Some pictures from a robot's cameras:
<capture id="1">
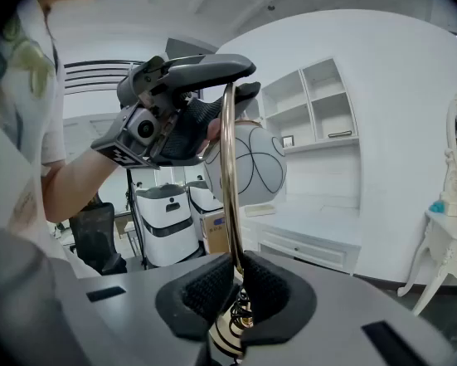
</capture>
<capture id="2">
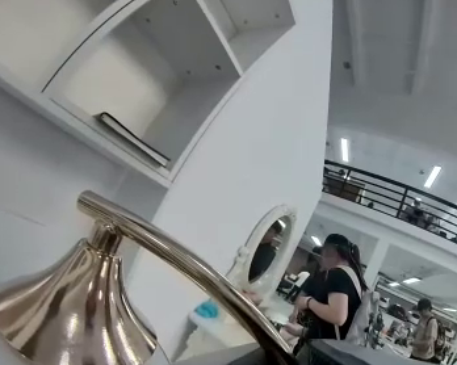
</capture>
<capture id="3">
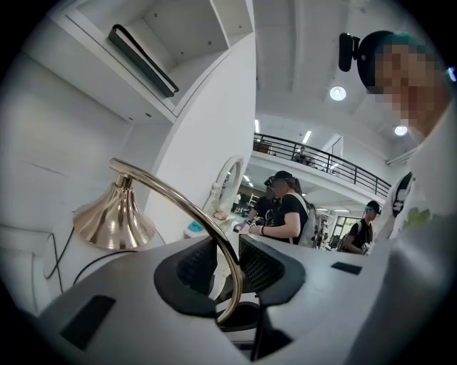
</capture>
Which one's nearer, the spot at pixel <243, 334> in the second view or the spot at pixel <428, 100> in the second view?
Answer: the spot at pixel <243, 334> in the second view
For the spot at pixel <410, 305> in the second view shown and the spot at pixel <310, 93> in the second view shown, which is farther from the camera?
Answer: the spot at pixel <410, 305> in the second view shown
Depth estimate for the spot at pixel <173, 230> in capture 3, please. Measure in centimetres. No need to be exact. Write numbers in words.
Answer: sixty-four centimetres
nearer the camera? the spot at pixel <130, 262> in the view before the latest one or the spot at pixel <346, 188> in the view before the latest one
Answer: the spot at pixel <130, 262> in the view before the latest one
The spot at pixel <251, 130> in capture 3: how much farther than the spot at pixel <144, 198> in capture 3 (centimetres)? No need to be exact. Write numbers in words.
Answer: one hundred forty centimetres
